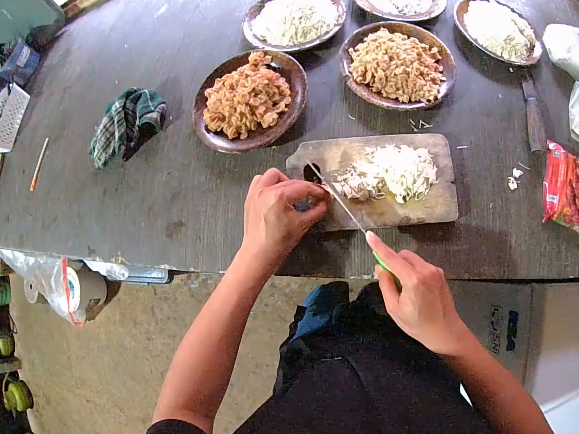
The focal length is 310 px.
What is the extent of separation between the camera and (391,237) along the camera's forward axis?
42.1cm

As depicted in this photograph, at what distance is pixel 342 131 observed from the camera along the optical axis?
45.7 cm

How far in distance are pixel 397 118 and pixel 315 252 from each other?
0.240 meters

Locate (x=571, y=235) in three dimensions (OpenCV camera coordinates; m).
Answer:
(0.459, 0.020, 0.358)

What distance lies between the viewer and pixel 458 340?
29.4 cm

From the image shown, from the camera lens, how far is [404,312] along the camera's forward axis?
0.322 metres

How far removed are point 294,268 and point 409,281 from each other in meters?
0.183

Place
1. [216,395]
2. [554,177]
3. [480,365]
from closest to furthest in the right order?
[480,365]
[216,395]
[554,177]

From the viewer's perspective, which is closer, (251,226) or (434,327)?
(434,327)

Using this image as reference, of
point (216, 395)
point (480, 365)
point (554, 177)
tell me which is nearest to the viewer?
point (480, 365)

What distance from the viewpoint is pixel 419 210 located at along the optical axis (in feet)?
1.307

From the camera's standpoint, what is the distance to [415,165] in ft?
1.276

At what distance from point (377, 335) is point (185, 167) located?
0.402m

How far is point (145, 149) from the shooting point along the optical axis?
520mm

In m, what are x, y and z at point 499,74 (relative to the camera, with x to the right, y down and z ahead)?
(0.358, -0.270, 0.424)

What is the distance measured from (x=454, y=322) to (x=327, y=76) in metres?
0.412

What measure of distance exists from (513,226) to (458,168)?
0.127 meters

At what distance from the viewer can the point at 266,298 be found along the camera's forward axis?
1.410 m

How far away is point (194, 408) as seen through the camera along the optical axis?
29.1cm

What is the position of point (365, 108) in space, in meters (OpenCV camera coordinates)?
(0.113, -0.172, 0.456)

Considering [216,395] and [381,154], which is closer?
[216,395]

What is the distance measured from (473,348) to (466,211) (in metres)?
0.206
